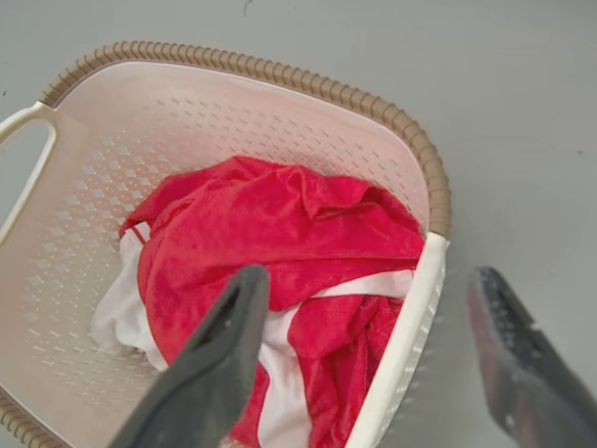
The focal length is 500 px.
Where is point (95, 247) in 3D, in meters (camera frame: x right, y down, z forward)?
(-0.171, 0.020, 0.444)

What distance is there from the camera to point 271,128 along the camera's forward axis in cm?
36.5

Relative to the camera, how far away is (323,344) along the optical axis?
337 mm

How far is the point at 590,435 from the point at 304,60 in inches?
18.44

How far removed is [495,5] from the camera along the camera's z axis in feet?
1.421

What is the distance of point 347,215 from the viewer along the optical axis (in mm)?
360

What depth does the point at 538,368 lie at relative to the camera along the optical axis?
77mm

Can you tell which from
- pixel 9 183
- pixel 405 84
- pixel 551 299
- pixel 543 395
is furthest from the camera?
pixel 9 183

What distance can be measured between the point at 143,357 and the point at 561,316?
1.071 feet

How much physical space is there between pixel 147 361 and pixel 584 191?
1.203 feet

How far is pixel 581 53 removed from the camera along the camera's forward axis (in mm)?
391

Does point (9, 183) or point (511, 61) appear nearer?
point (511, 61)

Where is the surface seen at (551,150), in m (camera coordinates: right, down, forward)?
(0.197, -0.058, 0.378)

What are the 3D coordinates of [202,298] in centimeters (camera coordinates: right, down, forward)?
(-6.8, 5.3, 36.6)

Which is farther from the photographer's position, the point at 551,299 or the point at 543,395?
the point at 551,299

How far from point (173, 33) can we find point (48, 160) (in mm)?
230

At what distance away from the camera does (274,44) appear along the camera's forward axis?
513 mm

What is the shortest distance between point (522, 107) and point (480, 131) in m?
0.038

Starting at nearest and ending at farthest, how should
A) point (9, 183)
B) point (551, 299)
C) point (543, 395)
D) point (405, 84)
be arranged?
point (543, 395) → point (551, 299) → point (405, 84) → point (9, 183)

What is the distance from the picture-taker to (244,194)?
0.368 meters

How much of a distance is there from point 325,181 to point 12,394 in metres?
0.250

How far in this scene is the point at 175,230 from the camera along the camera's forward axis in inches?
14.45

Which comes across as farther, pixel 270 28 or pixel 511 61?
pixel 270 28
